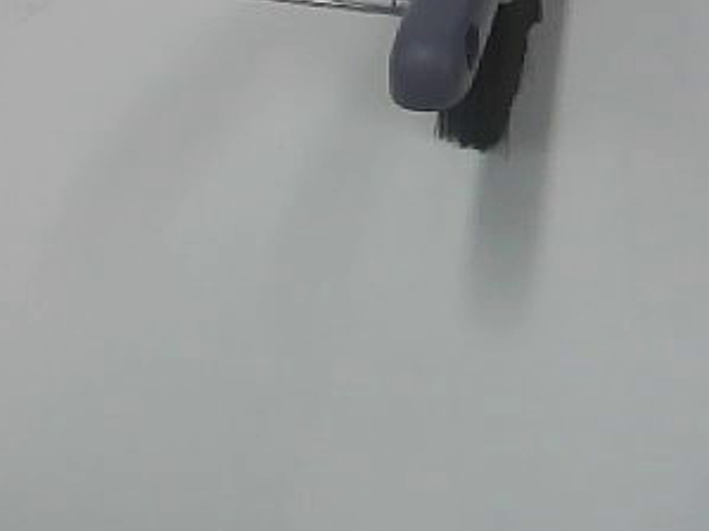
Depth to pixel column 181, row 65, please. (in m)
0.604 m
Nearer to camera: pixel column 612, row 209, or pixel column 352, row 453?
Pixel column 352, row 453
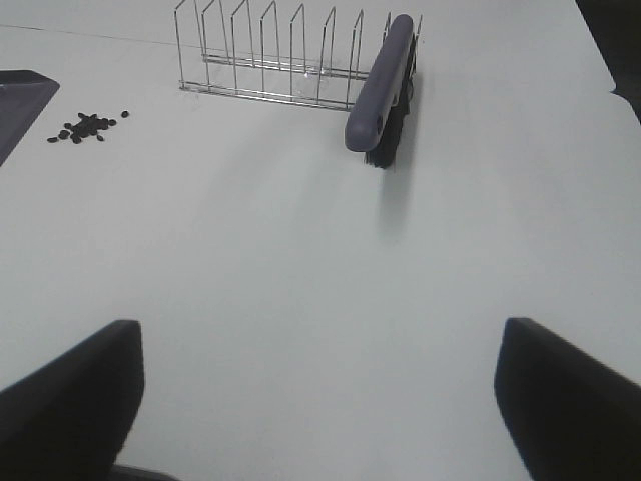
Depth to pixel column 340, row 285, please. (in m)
0.447 m
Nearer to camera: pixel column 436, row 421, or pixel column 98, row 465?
Pixel column 98, row 465
